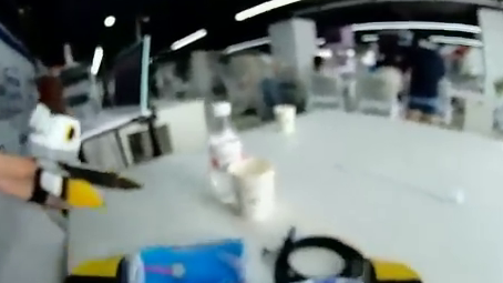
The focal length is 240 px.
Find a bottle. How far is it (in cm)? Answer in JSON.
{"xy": [225, 141], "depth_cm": 38.7}
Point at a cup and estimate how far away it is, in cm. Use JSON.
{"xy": [249, 201], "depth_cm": 35.7}
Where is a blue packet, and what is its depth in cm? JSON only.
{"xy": [168, 274], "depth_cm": 24.7}
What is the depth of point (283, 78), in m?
3.777
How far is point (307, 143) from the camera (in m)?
0.700
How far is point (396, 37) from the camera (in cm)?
238.5
